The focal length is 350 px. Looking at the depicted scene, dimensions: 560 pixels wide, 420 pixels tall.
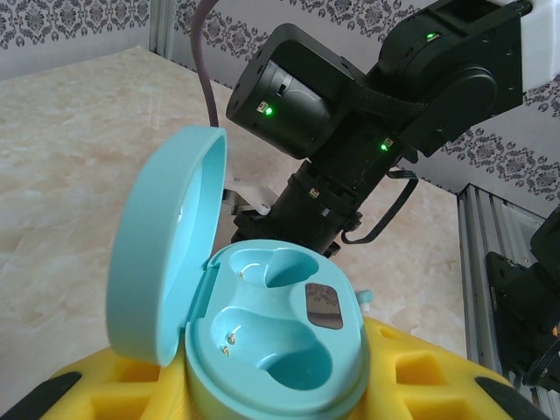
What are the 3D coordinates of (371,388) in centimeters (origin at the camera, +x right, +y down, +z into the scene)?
(1.7, 3.2, 6.1)

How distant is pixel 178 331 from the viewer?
0.233 ft

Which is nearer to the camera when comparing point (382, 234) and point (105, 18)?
point (382, 234)

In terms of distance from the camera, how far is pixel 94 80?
56.7 cm

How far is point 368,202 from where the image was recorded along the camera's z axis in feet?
1.743

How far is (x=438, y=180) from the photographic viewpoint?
703 millimetres

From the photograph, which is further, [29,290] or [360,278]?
[360,278]

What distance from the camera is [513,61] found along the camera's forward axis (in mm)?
190

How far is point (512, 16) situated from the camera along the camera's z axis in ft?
0.576

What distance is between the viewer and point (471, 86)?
0.185 metres

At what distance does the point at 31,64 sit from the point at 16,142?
0.208 m

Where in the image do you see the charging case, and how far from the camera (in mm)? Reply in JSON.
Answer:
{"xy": [280, 350], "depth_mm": 75}

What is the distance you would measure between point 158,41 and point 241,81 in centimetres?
63.7

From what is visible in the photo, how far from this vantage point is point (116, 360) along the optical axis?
6.7 cm

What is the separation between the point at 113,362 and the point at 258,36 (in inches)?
28.91

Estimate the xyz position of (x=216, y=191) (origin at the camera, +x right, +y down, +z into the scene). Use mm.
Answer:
(-17, -6, 99)

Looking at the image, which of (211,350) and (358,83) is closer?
(211,350)

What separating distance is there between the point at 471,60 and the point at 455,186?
1.877 ft
